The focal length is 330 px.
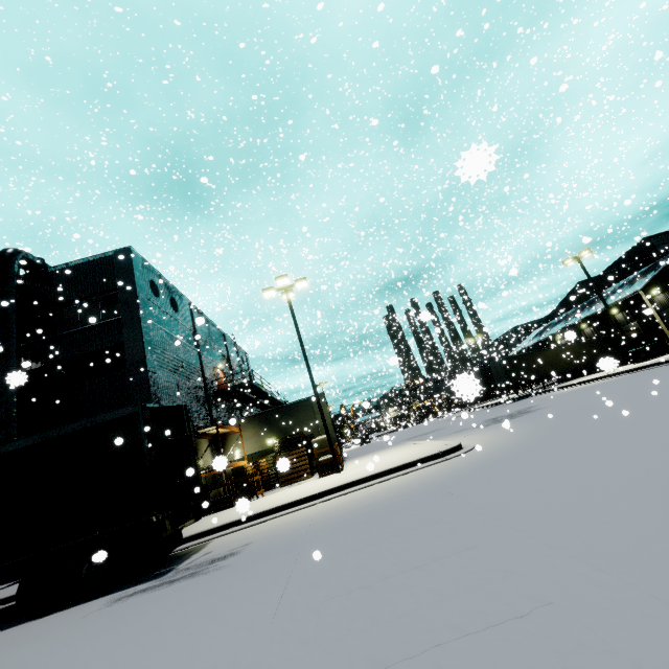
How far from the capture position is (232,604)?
4.45 m

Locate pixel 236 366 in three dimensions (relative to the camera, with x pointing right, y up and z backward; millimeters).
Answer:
(-10692, -3488, -36594)

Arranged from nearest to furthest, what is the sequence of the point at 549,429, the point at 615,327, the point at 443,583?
the point at 443,583
the point at 549,429
the point at 615,327

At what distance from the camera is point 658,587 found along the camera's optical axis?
228cm

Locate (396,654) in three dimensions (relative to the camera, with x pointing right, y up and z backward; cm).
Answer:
(45, -234, -245)

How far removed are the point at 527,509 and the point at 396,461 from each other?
8.44 metres

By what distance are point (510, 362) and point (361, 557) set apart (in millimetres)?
34631

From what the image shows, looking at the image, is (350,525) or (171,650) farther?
(350,525)

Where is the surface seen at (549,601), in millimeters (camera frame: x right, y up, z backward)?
(1589, -1976, -2475)

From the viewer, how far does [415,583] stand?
11.1ft

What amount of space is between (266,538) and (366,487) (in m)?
3.75

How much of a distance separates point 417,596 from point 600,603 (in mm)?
1465

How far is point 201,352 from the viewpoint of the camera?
83.7ft

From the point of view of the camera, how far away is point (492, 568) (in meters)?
3.20

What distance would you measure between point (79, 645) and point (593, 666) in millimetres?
6409

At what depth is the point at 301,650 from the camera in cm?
287

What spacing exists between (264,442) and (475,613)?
22365 mm

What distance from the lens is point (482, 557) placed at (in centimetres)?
348

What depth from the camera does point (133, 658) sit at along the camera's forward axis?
12.5 ft

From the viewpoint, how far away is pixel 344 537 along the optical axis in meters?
5.83

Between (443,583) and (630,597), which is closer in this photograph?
(630,597)

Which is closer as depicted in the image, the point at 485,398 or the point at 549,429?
the point at 549,429

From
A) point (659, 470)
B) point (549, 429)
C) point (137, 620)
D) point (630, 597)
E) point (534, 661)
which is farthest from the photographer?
point (549, 429)
